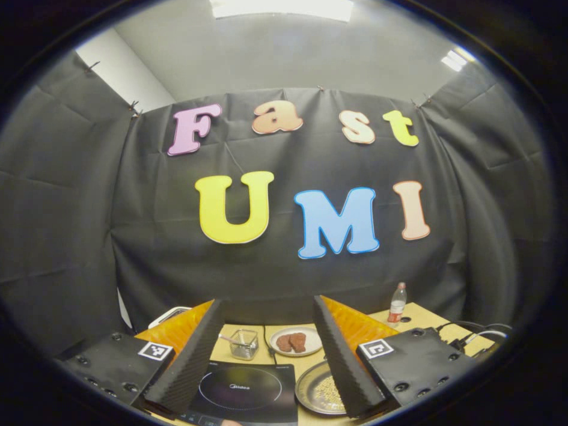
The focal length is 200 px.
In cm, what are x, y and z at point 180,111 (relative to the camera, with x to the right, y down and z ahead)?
(-60.9, -71.2, 88.7)

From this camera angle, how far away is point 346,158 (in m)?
0.85

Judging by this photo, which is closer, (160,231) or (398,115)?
(160,231)

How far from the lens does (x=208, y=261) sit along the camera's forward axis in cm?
72.9

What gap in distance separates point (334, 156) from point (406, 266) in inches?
26.71

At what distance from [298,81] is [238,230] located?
85.97 inches

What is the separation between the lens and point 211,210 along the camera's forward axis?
2.472 feet

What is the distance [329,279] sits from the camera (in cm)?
73.7

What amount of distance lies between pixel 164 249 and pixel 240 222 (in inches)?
14.98

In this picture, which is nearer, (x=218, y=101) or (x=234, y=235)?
(x=234, y=235)

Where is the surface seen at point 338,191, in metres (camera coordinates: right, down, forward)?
(0.239, -0.107, 0.810)

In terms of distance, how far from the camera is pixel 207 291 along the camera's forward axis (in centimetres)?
72.1

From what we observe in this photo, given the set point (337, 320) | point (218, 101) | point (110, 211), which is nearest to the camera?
point (337, 320)

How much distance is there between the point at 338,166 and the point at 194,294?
0.93 m

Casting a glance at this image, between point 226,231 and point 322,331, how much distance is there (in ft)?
2.25

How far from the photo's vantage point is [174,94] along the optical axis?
1840 millimetres

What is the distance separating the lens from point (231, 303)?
724 millimetres

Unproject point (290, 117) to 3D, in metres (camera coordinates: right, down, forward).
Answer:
(0.048, -0.581, 0.917)

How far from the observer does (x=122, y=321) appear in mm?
555

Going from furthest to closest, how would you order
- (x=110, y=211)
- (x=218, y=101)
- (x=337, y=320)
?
(x=218, y=101), (x=110, y=211), (x=337, y=320)

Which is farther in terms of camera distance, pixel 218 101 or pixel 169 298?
pixel 218 101

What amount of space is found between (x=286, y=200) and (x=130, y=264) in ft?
2.77

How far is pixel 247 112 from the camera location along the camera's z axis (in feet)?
2.95
